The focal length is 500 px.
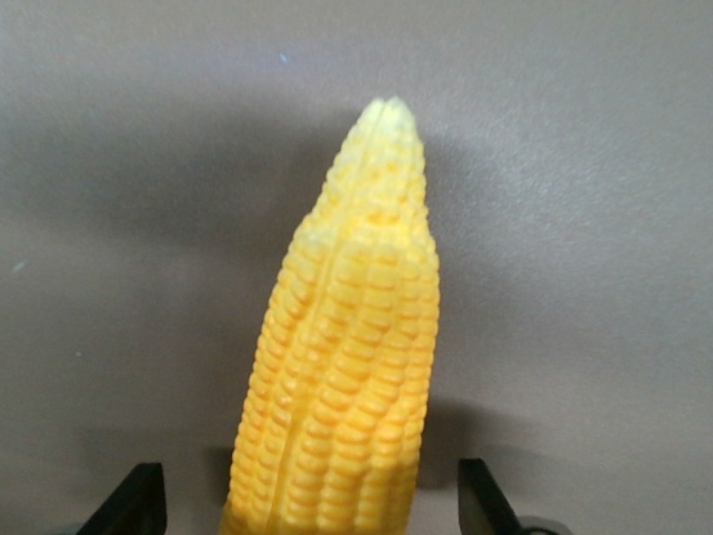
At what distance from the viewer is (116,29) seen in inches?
5.31

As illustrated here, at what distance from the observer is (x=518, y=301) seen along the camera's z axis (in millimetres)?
144

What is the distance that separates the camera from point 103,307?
5.80 inches

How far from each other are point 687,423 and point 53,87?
0.208 metres

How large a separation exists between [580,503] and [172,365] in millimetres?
134

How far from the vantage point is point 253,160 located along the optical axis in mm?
140

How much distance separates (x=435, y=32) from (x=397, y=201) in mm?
53

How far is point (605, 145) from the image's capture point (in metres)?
0.137

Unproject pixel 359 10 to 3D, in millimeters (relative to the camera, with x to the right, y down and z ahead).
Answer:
(1, -67, 133)

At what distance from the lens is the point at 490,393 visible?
14.9 centimetres

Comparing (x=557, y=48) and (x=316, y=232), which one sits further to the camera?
(x=557, y=48)

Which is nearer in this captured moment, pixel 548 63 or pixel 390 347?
pixel 390 347

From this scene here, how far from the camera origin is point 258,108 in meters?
0.137

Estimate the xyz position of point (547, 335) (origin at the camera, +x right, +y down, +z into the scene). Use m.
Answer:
(0.056, 0.020, 0.146)

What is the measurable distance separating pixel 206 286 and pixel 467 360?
3.14 inches

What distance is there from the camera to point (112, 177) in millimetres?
141

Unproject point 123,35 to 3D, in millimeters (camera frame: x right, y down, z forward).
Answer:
(-63, -63, 135)

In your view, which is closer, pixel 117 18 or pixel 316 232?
pixel 316 232

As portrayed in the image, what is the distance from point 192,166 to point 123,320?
51 mm

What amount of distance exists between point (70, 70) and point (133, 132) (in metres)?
0.023

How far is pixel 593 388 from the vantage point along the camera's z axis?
148mm
